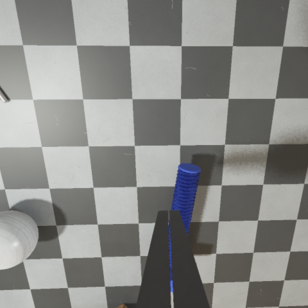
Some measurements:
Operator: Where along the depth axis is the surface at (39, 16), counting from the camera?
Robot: 0.146 m.
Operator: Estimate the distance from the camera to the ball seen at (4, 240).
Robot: 0.158 m.
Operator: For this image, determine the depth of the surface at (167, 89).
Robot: 0.157 m.
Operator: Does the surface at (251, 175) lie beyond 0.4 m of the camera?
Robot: No.
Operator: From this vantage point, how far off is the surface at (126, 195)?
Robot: 0.184 m.
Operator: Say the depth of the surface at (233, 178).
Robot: 0.178 m.
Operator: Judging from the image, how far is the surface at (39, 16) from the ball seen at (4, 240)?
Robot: 0.144 m.
